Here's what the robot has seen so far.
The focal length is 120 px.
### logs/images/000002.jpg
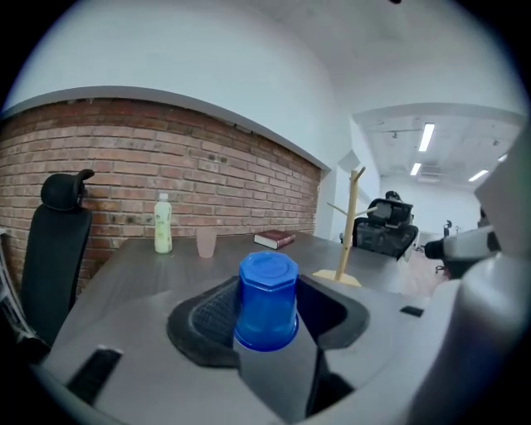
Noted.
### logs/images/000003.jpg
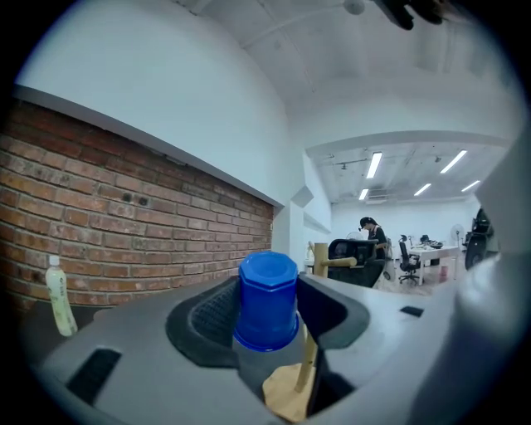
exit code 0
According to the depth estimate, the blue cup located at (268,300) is eight centimetres from the camera.
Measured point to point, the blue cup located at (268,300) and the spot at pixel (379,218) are six hundred forty-five centimetres apart.
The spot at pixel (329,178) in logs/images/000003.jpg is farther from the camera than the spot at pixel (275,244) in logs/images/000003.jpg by two hundred sixty-eight centimetres.
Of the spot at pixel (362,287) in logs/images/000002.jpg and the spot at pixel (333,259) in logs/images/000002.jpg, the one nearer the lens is the spot at pixel (362,287) in logs/images/000002.jpg.
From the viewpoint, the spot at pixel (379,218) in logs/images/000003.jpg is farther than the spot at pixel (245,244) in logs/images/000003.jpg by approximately three hundred forty-two centimetres.
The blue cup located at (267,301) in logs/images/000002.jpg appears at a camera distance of eight centimetres.
